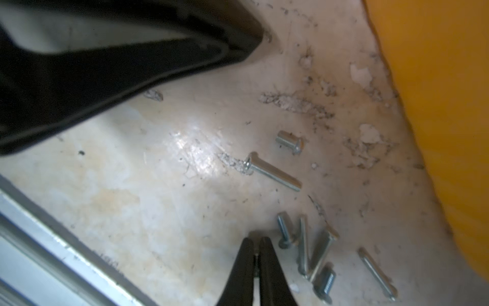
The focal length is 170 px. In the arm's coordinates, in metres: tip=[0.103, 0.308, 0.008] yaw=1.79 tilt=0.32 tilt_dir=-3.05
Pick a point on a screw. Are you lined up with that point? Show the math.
Screw: pixel (253, 164)
Spot straight below the gripper: (248, 249)
Offset right in the image ≈ 0.002 m
Offset up in the image ≈ 0.046 m
Image right, in the arm's axes = (cos(yaw), sin(yaw)) = (cos(1.79), sin(1.79)) = (-0.217, 0.976)
Image up, in the arm's axes = (-sin(yaw), cos(yaw)) = (-0.976, -0.217)
Move = offset right · image right + offset up · image up = 0.002 · (-0.217, 0.976) + 0.046 · (-0.976, -0.217) = (-0.045, -0.008) m
Goal = tip + move = (0.103, 0.308) + (-0.045, -0.008) = (0.058, 0.300) m
Length of the move = √((-0.045)² + (-0.008)²) = 0.046 m
Lined up (within 0.02 m)? 0.046 ≥ 0.02, so no
